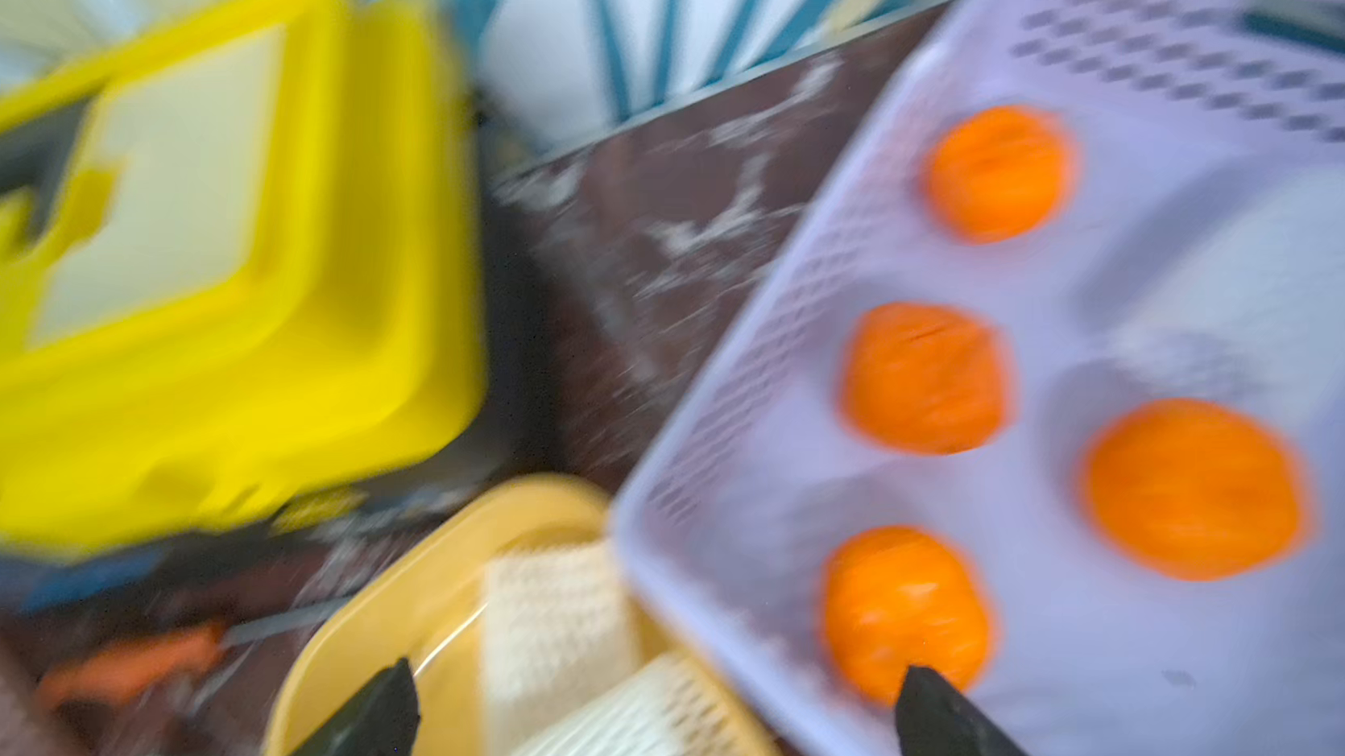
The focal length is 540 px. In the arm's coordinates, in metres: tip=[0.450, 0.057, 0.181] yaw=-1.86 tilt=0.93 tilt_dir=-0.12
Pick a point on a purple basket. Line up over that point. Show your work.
Purple basket: pixel (1146, 747)
Where the gripper would land: (720, 682)
Gap right in the image ≈ 0.149 m
Gap up in the image ≈ -0.020 m
Image right, in the arm's axes = (cos(yaw), sin(yaw)) = (cos(-1.86), sin(-1.86)) = (-0.285, -0.958)
Image up, in the arm's axes = (-sin(yaw), cos(yaw)) = (0.958, -0.285)
Move = gap right × image right + gap up × image up = 0.149 × (-0.285, -0.958) + (-0.020) × (0.958, -0.285) = (-0.062, -0.137) m
Goal = tip + move = (0.450, 0.057) + (-0.062, -0.137) = (0.388, -0.080) m
Distance to move = √((-0.062)² + (-0.137)²) = 0.150 m
Lined up already (within 0.02 m)? 0.150 ≥ 0.02, so no
